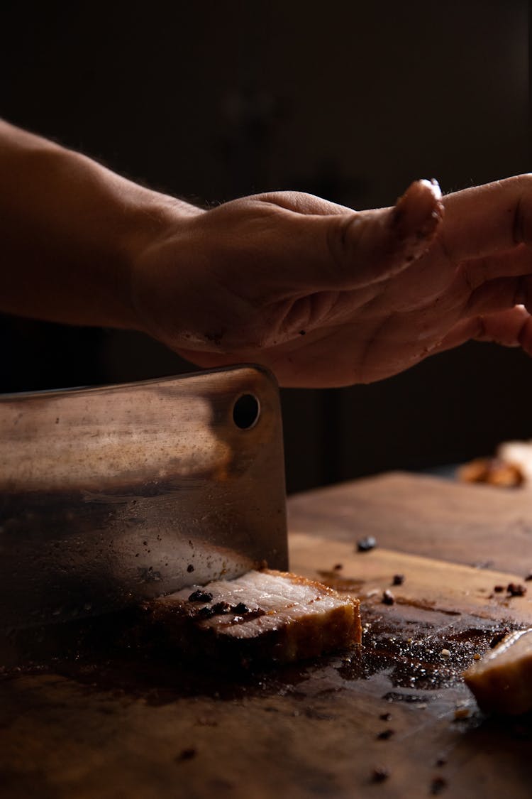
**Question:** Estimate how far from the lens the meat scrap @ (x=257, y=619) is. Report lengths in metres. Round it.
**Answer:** 0.51 metres

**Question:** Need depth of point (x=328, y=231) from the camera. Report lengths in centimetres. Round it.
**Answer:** 46 centimetres

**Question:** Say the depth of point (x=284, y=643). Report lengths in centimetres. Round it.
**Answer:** 50 centimetres

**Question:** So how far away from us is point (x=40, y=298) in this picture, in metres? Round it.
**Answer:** 0.66 metres

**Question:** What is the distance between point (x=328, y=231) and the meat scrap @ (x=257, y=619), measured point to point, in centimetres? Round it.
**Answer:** 16 centimetres

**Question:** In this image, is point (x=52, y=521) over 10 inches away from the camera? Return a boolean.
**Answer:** true

